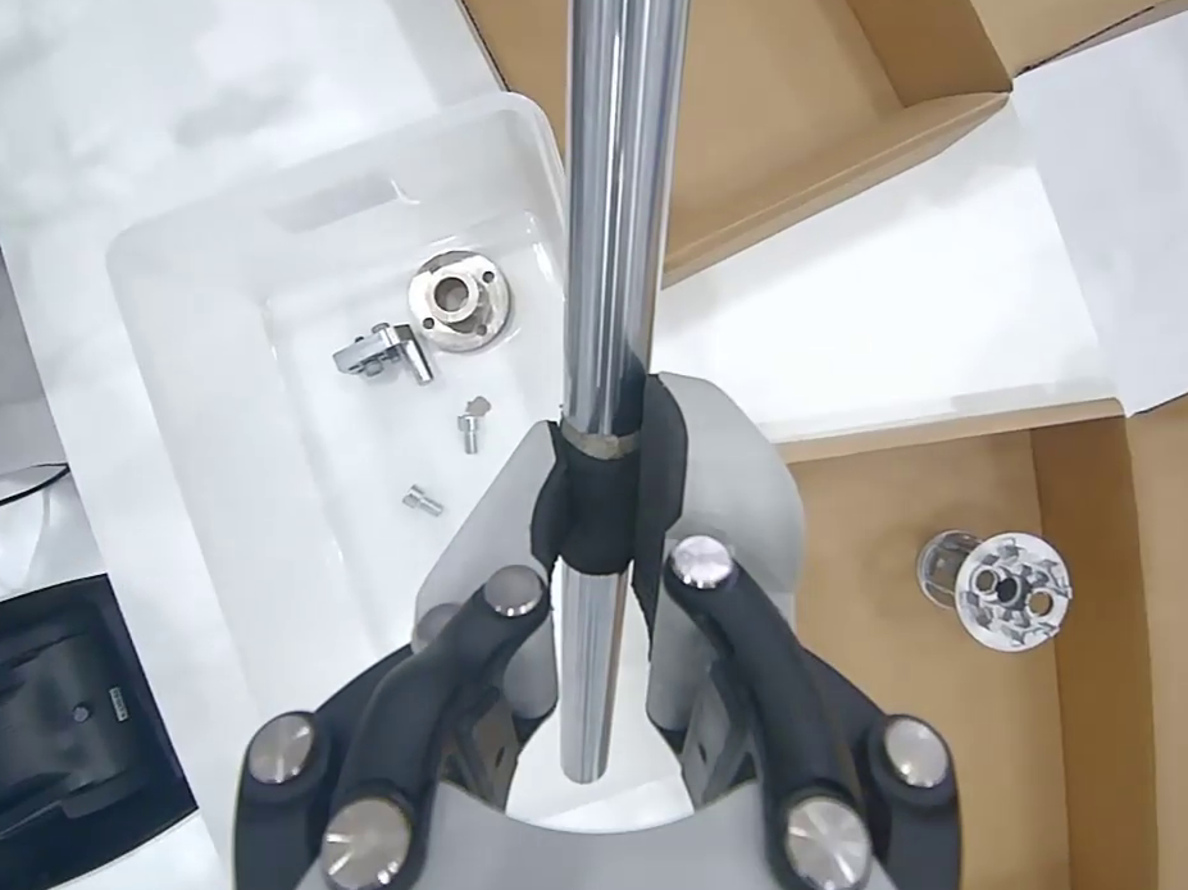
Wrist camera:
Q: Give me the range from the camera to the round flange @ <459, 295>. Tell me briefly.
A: Close to 348 millimeters.
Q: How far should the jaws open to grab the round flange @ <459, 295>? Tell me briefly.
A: Best guess: 56 millimeters.
